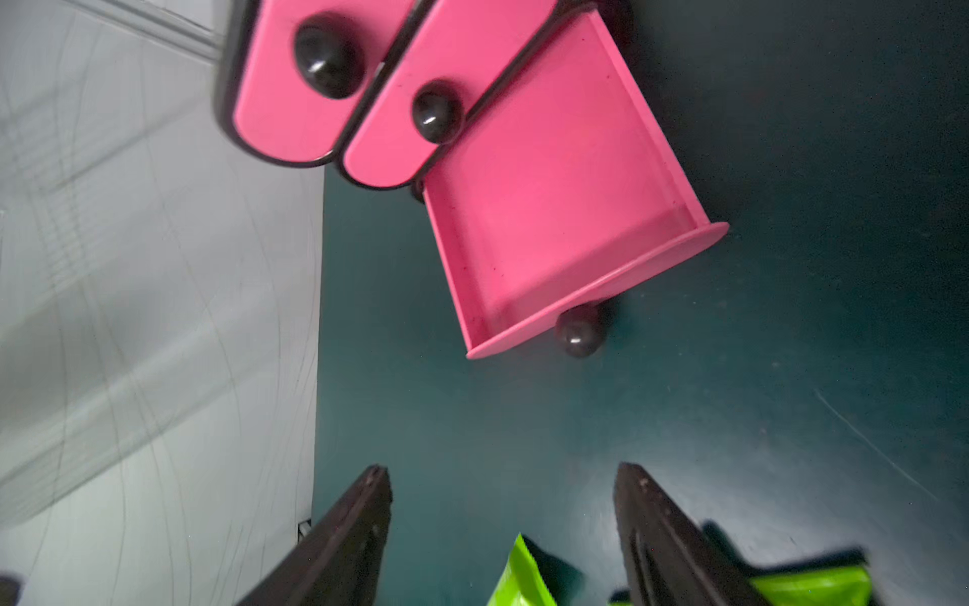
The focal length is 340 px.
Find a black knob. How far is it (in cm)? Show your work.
Location: (328, 53)
Endpoints: (301, 75), (354, 41)
Size in pixels = √((354 − 301)² + (75 − 41)²) = 63 px
True size ≈ 2.6 cm
Distance from the camera = focal length × true size / size in pixels = 340 × 2.6 / 63 = 14.0 cm
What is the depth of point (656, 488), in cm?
7.6
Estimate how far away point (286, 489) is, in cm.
59.0
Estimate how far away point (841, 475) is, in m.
0.142
